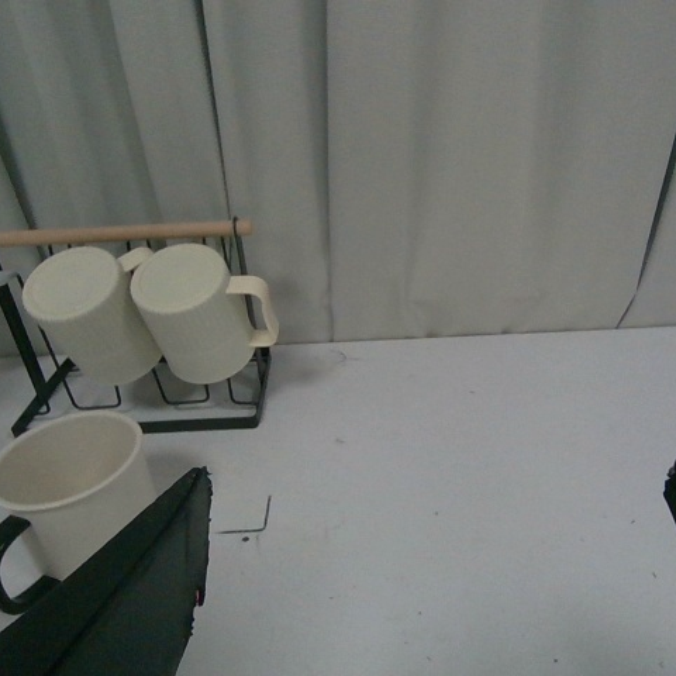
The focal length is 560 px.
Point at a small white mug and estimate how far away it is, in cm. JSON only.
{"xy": [78, 299], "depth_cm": 41.4}
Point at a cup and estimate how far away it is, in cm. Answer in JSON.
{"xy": [71, 482], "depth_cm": 41.0}
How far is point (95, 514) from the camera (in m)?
0.337
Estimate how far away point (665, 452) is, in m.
0.475
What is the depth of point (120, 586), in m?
0.070
